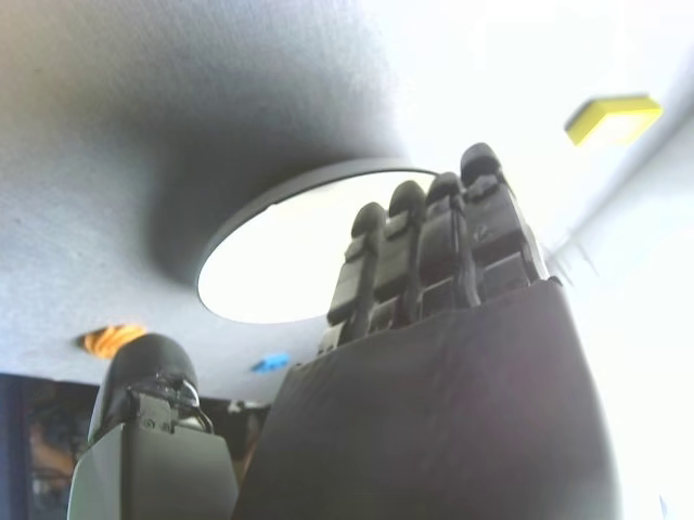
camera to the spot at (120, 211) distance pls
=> about 17 cm
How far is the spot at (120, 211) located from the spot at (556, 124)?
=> about 28 cm
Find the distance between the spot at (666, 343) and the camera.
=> about 48 cm
